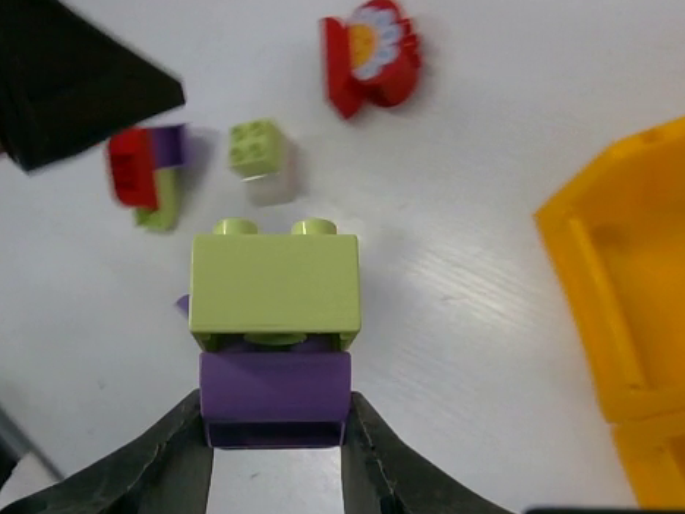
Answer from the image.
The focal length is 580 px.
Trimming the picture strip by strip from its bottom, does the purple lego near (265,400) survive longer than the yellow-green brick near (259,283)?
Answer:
No
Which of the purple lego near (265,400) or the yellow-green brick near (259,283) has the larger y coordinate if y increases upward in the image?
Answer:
The yellow-green brick
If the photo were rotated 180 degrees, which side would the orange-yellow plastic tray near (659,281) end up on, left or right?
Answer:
Left
